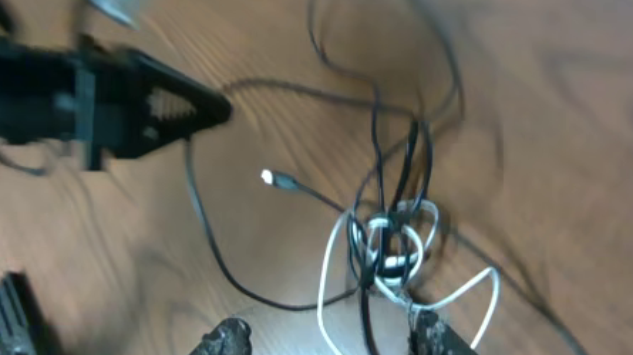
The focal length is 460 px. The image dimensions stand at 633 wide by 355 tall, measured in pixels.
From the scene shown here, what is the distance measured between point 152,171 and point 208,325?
0.759ft

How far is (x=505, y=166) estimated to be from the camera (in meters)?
0.43

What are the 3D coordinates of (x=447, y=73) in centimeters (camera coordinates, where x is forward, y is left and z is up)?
(48.8, -13.7, 10.9)

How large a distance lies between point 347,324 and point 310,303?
0.147 feet

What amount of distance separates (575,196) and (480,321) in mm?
135

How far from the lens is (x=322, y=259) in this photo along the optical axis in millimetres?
473

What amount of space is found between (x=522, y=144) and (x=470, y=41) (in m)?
0.13

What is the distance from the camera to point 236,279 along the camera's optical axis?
0.51 meters

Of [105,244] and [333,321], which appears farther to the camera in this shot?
[105,244]

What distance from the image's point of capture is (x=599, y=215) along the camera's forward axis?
38.2 cm

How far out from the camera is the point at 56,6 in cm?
82.0

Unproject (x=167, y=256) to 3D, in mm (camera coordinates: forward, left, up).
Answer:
(560, 182, -97)

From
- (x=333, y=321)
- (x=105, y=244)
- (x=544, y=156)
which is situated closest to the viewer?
(x=544, y=156)

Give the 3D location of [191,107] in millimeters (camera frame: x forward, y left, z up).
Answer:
(326, 88, 49)

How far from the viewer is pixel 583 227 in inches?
15.11

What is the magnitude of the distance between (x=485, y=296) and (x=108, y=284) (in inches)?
17.88

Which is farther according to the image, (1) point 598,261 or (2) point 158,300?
(2) point 158,300

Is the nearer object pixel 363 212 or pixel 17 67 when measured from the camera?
pixel 17 67

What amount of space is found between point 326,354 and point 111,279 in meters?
0.31

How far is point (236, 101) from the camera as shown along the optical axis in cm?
59.9

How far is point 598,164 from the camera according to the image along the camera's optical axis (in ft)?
1.30

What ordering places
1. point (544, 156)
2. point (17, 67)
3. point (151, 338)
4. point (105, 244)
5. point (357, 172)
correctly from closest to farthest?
point (17, 67)
point (544, 156)
point (357, 172)
point (151, 338)
point (105, 244)

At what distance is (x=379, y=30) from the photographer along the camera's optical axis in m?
0.54
